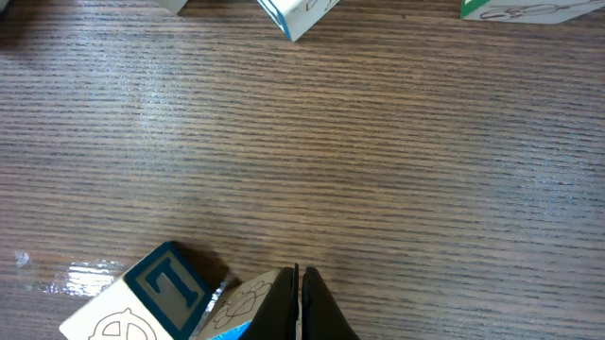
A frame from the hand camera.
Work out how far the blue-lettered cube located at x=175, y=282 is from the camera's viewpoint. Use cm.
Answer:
Around 11.0 cm
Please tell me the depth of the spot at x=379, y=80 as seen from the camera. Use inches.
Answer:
Around 4.2 in
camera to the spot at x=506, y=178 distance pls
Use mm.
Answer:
Around 110 mm
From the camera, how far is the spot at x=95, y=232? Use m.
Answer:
Around 0.124 m
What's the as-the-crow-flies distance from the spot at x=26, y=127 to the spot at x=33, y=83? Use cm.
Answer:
Around 1.7 cm
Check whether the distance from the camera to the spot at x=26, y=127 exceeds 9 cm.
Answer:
Yes
